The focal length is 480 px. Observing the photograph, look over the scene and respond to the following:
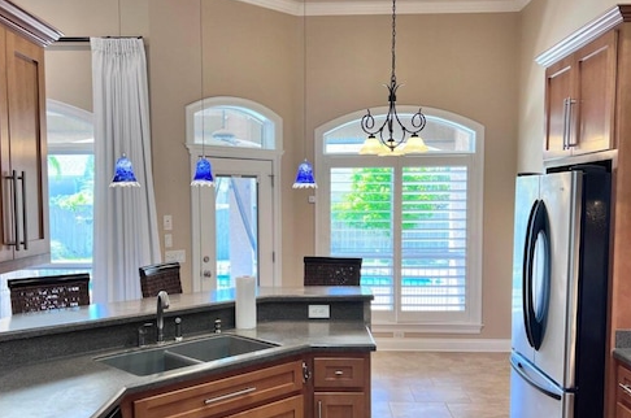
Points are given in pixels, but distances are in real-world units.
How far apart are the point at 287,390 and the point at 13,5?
214cm

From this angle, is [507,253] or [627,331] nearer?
[627,331]

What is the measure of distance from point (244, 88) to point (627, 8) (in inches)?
132

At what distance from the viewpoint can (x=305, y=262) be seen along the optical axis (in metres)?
4.01

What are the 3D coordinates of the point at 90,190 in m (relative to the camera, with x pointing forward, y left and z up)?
(4.36, 2.08, 0.18)

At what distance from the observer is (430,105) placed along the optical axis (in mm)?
5213

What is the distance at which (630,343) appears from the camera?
2.55 metres

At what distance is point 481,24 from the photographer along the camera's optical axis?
16.9 feet

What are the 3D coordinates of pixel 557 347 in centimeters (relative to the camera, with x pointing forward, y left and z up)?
(267, -132, -75)

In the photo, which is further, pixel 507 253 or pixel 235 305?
pixel 507 253

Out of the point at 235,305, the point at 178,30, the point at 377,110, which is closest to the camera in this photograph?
the point at 235,305

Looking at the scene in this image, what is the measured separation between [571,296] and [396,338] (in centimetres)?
305

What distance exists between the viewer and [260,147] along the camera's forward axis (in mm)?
5097

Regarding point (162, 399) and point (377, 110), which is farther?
point (377, 110)

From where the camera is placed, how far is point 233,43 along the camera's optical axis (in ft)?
15.5

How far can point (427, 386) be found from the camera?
4436 millimetres

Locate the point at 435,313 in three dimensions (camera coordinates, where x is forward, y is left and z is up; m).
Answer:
(5.36, -1.33, -1.15)

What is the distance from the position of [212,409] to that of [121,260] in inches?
89.3

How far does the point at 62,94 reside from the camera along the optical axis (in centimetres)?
415

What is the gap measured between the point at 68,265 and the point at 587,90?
4.35 metres

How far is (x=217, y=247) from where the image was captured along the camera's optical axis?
186 inches

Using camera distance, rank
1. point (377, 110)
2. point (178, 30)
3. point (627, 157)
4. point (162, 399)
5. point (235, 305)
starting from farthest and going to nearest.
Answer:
point (377, 110) > point (178, 30) > point (235, 305) > point (627, 157) > point (162, 399)

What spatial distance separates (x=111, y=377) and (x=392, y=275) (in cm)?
366
